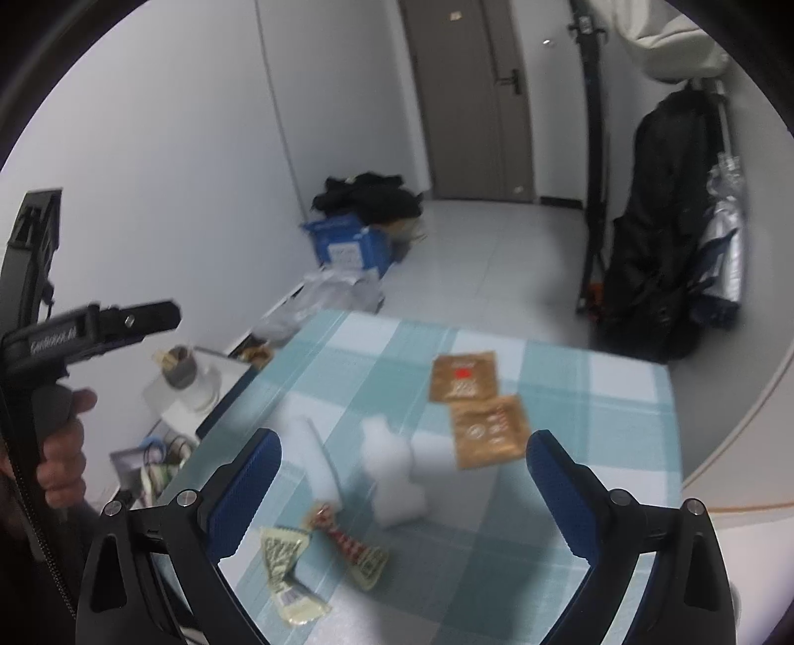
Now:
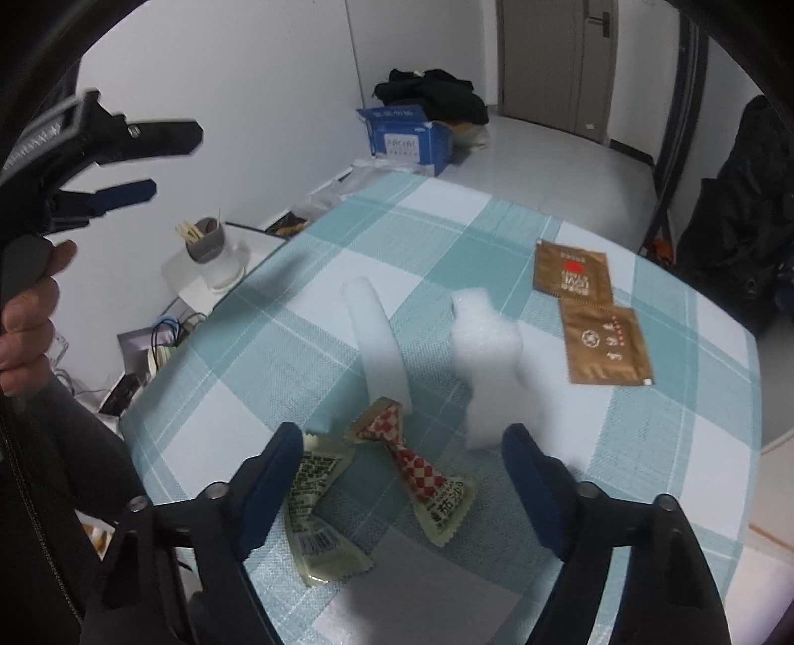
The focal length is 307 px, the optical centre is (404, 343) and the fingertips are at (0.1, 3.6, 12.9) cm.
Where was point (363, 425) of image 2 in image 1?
[310, 519]
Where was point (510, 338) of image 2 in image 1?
[402, 451]
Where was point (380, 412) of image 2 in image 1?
[318, 509]
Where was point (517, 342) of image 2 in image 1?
[408, 452]
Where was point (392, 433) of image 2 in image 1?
[327, 523]
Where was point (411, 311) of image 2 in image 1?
[339, 435]
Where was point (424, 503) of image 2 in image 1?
[355, 565]
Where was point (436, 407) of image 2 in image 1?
[360, 502]
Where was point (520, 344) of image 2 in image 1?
[411, 453]
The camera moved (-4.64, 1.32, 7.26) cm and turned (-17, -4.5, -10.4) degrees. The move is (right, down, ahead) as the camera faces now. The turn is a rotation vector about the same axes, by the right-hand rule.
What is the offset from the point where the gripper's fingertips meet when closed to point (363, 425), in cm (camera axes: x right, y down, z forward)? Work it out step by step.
Same point in image 1: (310, 519)
Lens distortion: too large to triangulate
Depth: about 13.8 cm
Right of the camera = (x - centre x) * depth / focal length = (363 - 404) * 13.8 / 307 = -1.8 cm
Down from the camera = (y - centre y) * depth / focal length = (425 - 343) * 13.8 / 307 = 3.7 cm
From the fingertips = (right, down, depth) - fingertips = (-1.8, 3.7, 13.8) - (0.1, 3.6, 12.9) = (-1.9, 0.1, 0.9) cm
Would the fingertips close on that exact spot? maybe
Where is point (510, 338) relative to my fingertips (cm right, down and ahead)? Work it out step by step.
Same point in image 1: (402, 451)
Lens distortion: too large to triangulate
Depth: about 14.8 cm
Right of the camera: about 5.3 cm
Down from the camera: about -0.3 cm
From the fingertips = (right, down, depth) - fingertips = (5.3, -0.3, 14.8) - (0.1, 3.6, 12.9) = (5.2, -3.9, 1.9) cm
Would the fingertips close on that exact spot? no
